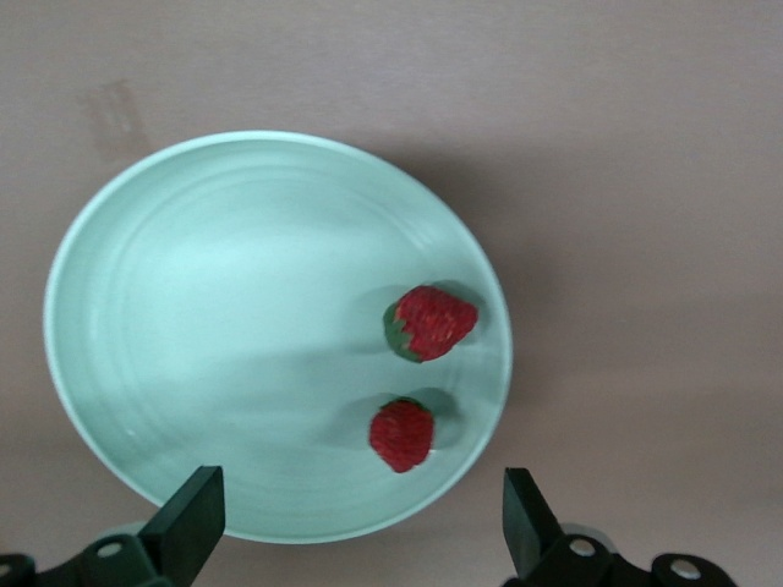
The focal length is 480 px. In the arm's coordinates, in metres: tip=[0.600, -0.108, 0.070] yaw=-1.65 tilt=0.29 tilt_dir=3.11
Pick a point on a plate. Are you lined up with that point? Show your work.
Plate: at (224, 281)
Spot straight below the gripper: (371, 371)
Gap right in the picture ≈ -0.065 m
Gap up in the picture ≈ 0.048 m
Picture right, in the arm's axes = (cos(yaw), sin(yaw)) = (cos(-1.65), sin(-1.65)) = (-0.079, -0.997)
Picture up, in the arm's axes = (-sin(yaw), cos(yaw)) = (0.997, -0.079)
Move = gap right · picture right + gap up · picture up = -0.065 · (-0.079, -0.997) + 0.048 · (0.997, -0.079) = (0.053, 0.061) m
Goal = tip + move = (0.600, -0.108) + (0.053, 0.061) = (0.653, -0.047) m
Distance to move = √(0.053² + 0.061²) = 0.081 m
Lined up (within 0.02 m)? 0.081 ≥ 0.02, so no
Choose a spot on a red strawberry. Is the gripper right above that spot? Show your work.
Red strawberry: at (404, 424)
Spot straight below the gripper: (371, 371)
Gap right in the picture ≈ 0.015 m
Gap up in the picture ≈ -0.018 m
Picture right, in the arm's axes = (cos(yaw), sin(yaw)) = (cos(-1.65), sin(-1.65)) = (-0.079, -0.997)
Picture up, in the arm's axes = (-sin(yaw), cos(yaw)) = (0.997, -0.079)
Move = gap right · picture right + gap up · picture up = 0.015 · (-0.079, -0.997) + (-0.018) · (0.997, -0.079) = (-0.019, -0.014) m
Goal = tip + move = (0.600, -0.108) + (-0.019, -0.014) = (0.581, -0.122) m
Distance to move = √((-0.019)² + (-0.014)²) = 0.024 m
Lined up (within 0.02 m)? 0.024 ≥ 0.02, so no
